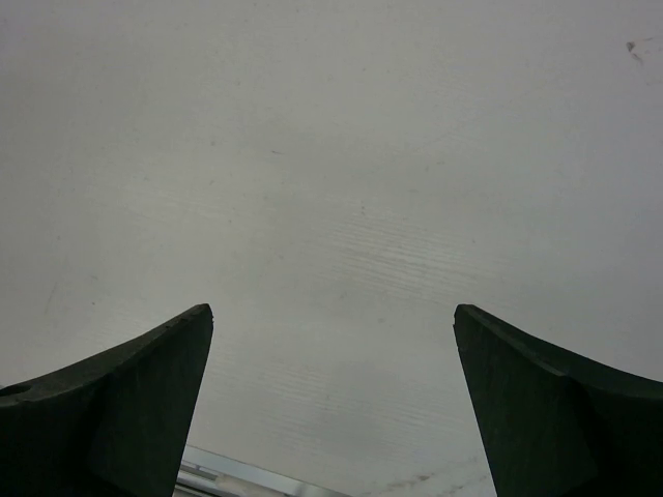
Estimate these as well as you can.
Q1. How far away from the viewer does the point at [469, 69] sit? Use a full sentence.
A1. The point at [469, 69] has a depth from the camera of 373 mm.

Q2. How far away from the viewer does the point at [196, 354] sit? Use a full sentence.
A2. By my estimate, the point at [196, 354] is 133 mm from the camera.

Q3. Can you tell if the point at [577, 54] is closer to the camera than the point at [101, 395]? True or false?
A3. false

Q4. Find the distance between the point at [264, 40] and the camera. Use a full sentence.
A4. The distance between the camera and the point at [264, 40] comes out to 394 mm.

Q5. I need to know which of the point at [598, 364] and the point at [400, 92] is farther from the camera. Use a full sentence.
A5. In terms of distance to the camera, between the point at [598, 364] and the point at [400, 92] the larger belongs to the point at [400, 92].

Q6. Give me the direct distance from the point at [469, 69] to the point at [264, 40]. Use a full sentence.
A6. Measured point to point, the point at [469, 69] and the point at [264, 40] are 198 mm apart.

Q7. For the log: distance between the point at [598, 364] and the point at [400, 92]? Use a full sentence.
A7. Between the point at [598, 364] and the point at [400, 92], the distance is 336 mm.

